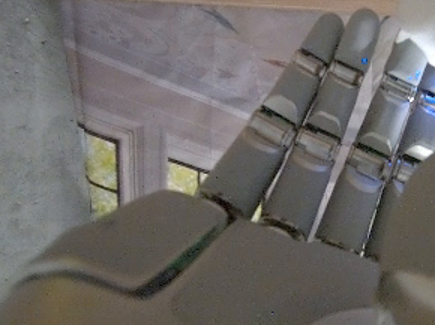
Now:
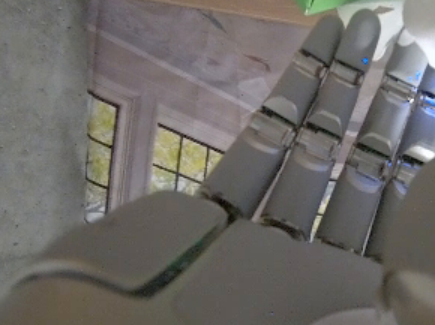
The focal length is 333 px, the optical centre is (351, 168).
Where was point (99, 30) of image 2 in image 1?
[79, 46]
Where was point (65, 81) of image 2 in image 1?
[50, 110]
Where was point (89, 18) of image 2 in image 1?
[64, 30]
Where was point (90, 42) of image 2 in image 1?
[70, 63]
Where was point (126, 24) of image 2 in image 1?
[111, 35]
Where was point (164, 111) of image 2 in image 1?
[173, 143]
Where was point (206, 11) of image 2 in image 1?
[208, 6]
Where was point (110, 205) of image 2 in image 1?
hidden
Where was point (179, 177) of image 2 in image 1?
hidden
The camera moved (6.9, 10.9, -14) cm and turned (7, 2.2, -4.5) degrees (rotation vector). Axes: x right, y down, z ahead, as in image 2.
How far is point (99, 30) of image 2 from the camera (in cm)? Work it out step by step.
In image 1: (79, 46)
Lens distortion: small, but non-square pixels can throw off triangulation
Depth by eye ≈ 66.2 cm
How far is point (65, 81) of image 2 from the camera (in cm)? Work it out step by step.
In image 1: (50, 110)
Lens distortion: small, but non-square pixels can throw off triangulation
Depth by eye ≈ 72.3 cm
